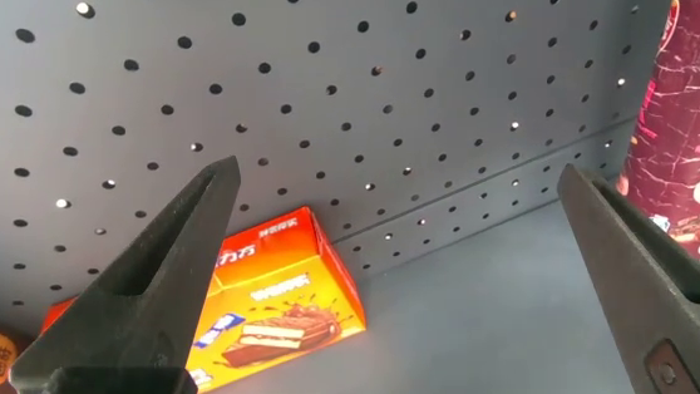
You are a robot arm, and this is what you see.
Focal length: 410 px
does pixel (141, 151) exceed 50 cm in distance from the camera
no

does pixel (270, 55) exceed 37 cm in distance from the camera
no

does pixel (442, 384) exceed 66 cm in distance from the camera
no

does pixel (277, 35) exceed 40 cm in distance from the camera
no

does pixel (177, 108) exceed 50 cm in distance from the camera
no

does pixel (206, 374) exceed 62 cm in distance from the camera
no

How far away from the viewer does pixel (647, 336) sit?
around 8.5 cm

Report the point-to-point distance between pixel (277, 35) and pixel (206, 374).
around 23.1 cm

